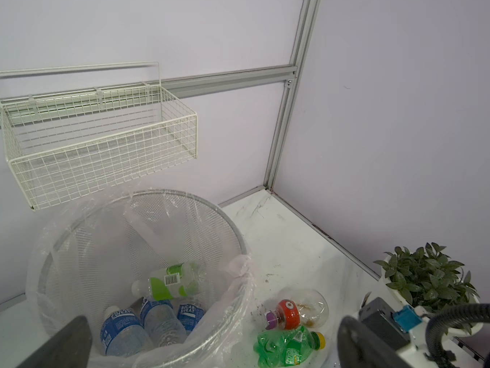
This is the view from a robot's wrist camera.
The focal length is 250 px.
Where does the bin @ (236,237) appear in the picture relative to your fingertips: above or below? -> above
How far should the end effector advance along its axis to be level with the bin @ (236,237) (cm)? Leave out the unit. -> 23.5
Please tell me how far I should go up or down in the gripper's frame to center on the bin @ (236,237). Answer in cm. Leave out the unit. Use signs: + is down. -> 13.3
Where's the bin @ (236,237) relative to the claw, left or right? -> right
